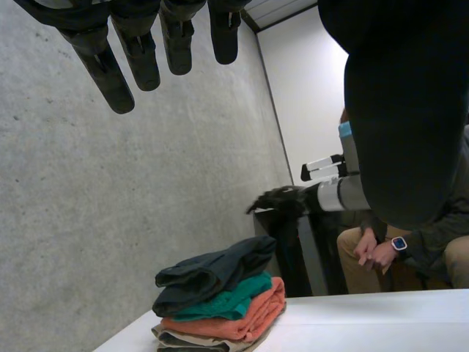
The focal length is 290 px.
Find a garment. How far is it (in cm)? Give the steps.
Pixel: (230, 304)
Opposite edges: (219, 293), (232, 319)
Span in pixels = √((232 - 219)² + (319 - 293)²) = 29 px
Physical span ≈ 5.2 cm
Distance from the camera = focal length × physical span / span in pixels = 290 × 5.2 / 29 = 52.0 cm
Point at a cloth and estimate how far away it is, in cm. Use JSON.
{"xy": [196, 279], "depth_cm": 54.4}
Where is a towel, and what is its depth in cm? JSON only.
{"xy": [173, 341], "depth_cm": 57.1}
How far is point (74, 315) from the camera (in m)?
0.69
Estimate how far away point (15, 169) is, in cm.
64.8
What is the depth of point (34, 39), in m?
0.77
